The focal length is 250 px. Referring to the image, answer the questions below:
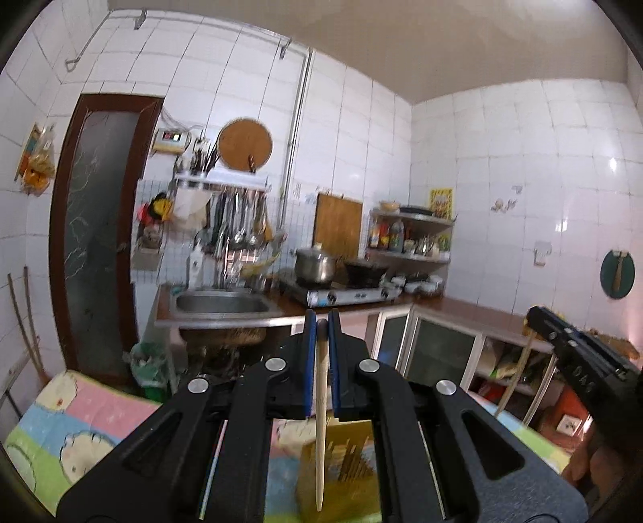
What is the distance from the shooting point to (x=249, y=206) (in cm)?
145.9

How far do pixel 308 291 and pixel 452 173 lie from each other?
1.71 m

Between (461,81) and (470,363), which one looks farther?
(461,81)

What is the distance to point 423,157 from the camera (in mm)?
2206

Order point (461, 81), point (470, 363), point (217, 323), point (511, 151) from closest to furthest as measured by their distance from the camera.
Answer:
1. point (217, 323)
2. point (470, 363)
3. point (511, 151)
4. point (461, 81)

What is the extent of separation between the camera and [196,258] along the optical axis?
1302 mm

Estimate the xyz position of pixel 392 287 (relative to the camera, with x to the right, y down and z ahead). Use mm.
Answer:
(532, 232, 1819)

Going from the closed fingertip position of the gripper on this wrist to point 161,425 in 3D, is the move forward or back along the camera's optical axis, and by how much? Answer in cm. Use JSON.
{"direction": "back", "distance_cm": 8.7}

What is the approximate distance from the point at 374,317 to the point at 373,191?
1133 millimetres

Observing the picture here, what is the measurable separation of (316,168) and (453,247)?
132.5 cm

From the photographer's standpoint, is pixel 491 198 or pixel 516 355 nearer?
pixel 516 355

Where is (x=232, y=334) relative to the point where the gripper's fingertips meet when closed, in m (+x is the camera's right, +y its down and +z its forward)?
(-0.399, 0.317, 0.901)

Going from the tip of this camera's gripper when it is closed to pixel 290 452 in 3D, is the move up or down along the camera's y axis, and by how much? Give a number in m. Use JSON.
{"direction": "down", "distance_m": 0.301}

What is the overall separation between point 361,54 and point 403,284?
204.6 cm

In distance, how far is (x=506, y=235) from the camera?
1.53 meters

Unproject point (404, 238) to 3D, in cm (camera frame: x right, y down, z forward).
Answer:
(70.5, -15.3, 203.5)

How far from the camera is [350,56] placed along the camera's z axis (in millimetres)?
1625

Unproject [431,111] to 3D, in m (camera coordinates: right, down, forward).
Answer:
(1.142, -1.513, 2.093)

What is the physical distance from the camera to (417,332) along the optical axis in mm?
1566

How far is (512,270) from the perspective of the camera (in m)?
1.49

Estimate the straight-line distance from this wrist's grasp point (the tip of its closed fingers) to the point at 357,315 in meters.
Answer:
1.24

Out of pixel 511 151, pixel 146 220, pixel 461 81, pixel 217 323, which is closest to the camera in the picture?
pixel 217 323

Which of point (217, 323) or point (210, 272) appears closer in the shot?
point (217, 323)

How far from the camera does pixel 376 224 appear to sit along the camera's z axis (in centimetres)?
209.1

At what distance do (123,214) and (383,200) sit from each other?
203.7 centimetres

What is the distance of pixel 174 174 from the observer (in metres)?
1.19

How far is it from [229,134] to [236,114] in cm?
16.0
